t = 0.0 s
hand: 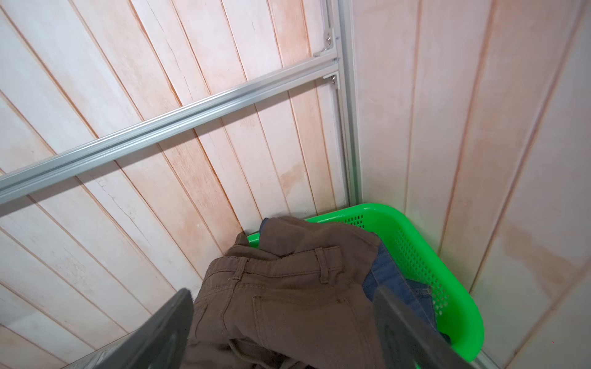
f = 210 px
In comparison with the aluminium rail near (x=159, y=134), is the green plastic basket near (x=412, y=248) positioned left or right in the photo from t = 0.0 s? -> Right
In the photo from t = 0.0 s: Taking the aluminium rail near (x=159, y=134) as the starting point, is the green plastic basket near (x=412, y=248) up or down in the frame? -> Down
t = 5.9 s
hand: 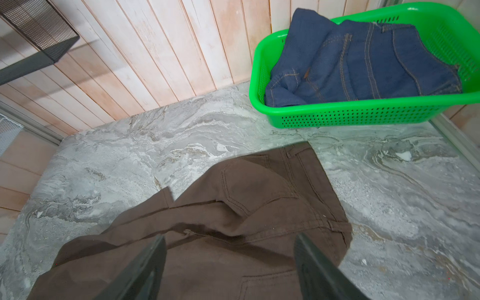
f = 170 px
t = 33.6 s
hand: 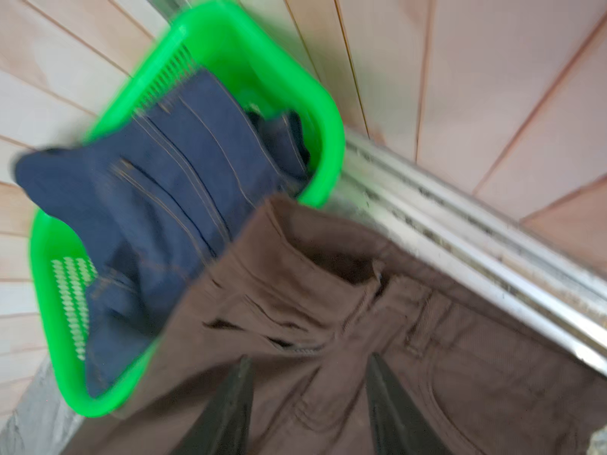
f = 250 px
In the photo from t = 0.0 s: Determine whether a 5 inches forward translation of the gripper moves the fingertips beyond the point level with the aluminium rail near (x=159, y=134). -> No
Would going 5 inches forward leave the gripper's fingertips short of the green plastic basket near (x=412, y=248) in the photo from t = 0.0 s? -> Yes
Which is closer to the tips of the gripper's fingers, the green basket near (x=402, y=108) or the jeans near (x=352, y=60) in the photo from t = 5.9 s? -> The green basket
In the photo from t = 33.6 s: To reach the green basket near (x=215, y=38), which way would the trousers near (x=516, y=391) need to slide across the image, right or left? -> Left
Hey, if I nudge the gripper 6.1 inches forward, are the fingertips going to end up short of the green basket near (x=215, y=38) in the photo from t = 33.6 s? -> Yes
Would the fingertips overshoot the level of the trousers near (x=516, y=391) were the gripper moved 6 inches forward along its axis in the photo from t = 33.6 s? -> Yes
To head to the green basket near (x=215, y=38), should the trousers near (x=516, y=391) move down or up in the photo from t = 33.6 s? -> Up
